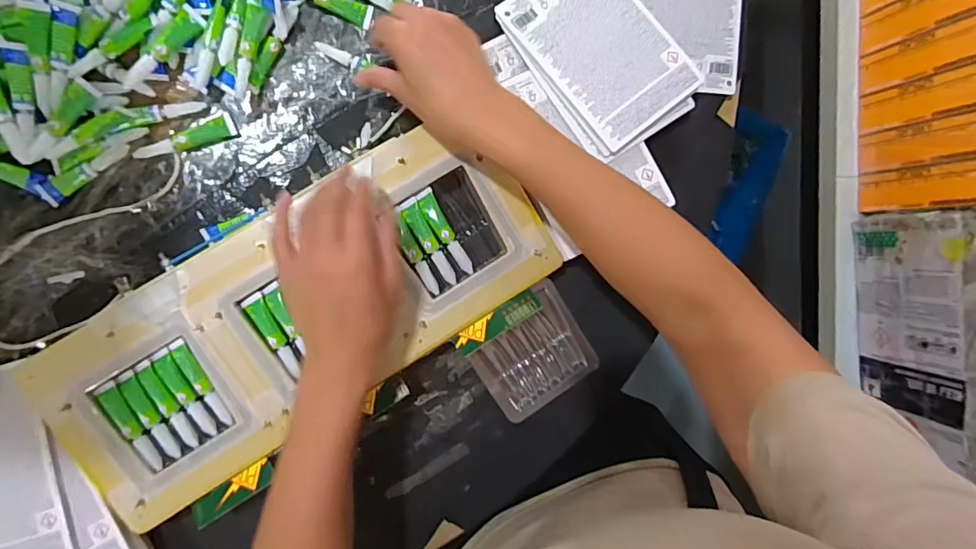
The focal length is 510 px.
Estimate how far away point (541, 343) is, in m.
0.48
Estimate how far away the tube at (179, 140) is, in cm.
43.6
